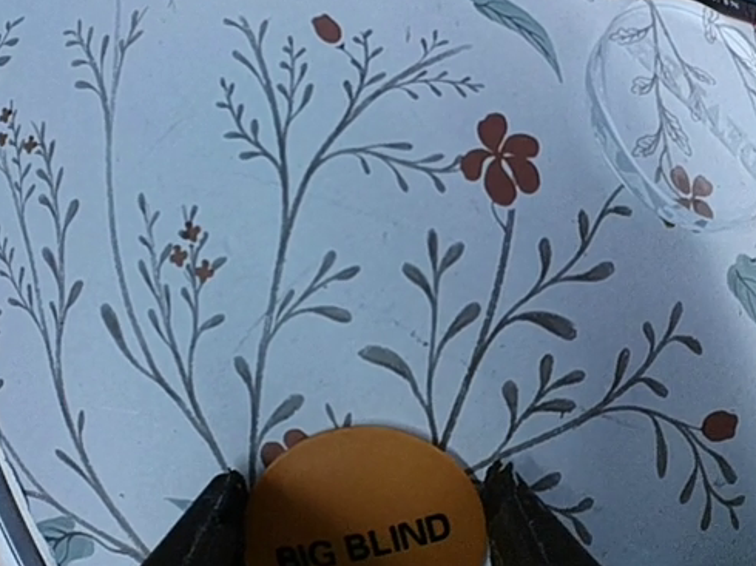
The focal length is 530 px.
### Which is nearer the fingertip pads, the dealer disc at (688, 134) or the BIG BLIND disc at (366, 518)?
That's the BIG BLIND disc.

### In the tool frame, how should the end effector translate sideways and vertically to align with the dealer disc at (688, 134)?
Move 79 mm to the right and 61 mm up.

